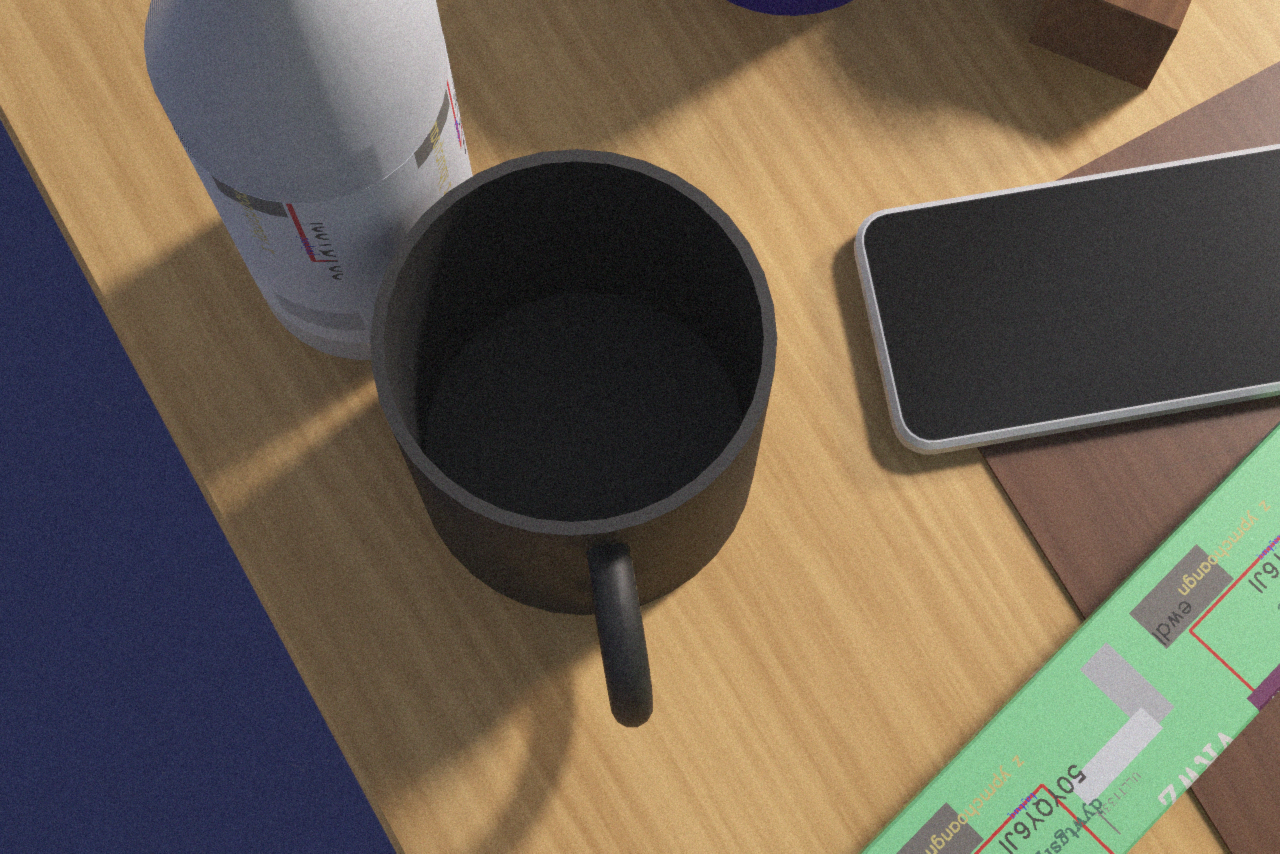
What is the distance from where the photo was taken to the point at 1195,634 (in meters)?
0.486

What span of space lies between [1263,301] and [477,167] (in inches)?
8.49

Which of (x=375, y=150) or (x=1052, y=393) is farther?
(x=1052, y=393)

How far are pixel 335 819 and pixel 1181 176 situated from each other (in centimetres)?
95.3

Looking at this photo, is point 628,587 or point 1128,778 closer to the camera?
point 628,587

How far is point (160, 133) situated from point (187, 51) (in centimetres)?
16.1

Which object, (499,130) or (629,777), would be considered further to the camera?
(499,130)

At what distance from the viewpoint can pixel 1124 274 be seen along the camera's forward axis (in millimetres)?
543

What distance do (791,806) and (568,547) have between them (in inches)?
4.26

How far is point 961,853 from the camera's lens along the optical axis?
1.549ft

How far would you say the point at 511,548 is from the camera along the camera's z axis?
463mm

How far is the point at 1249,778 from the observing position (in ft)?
1.685

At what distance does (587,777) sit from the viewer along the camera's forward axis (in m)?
0.516

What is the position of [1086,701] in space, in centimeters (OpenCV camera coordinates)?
(10.6, 6.5, 48.2)

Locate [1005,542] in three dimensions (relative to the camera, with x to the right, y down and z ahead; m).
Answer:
(0.096, 0.030, 0.533)

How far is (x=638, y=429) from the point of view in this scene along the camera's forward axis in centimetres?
53.7

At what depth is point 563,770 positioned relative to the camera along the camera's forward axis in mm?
516

